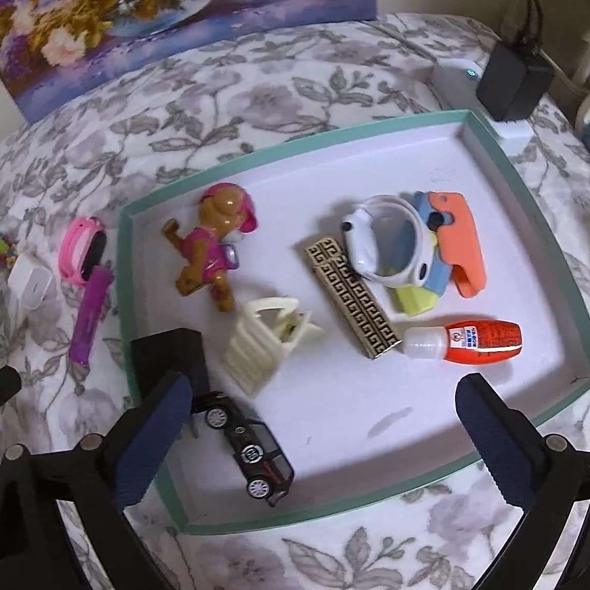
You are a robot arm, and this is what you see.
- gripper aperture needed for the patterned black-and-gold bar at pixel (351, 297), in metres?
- About 0.02 metres.
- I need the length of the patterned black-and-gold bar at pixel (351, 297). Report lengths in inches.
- About 3 inches.
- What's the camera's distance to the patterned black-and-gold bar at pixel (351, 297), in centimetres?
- About 19 centimetres.
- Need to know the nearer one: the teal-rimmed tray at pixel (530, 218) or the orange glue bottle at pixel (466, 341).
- The orange glue bottle.
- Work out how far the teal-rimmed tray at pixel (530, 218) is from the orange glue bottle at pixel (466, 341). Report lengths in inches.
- About 4 inches.
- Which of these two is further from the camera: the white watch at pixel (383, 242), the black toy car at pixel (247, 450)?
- The white watch.
